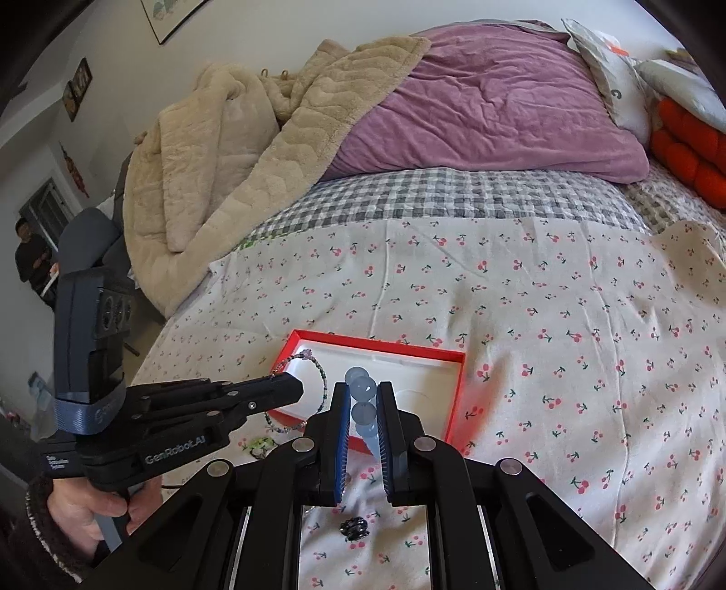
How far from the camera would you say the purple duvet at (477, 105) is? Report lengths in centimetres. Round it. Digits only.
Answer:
42
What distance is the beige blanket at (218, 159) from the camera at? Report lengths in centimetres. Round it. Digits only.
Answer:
63
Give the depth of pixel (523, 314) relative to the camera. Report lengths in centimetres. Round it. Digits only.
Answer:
26
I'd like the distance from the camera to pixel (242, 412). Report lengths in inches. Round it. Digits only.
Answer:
6
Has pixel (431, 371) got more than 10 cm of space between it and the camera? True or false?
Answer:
true
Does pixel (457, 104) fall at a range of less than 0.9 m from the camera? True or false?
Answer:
true
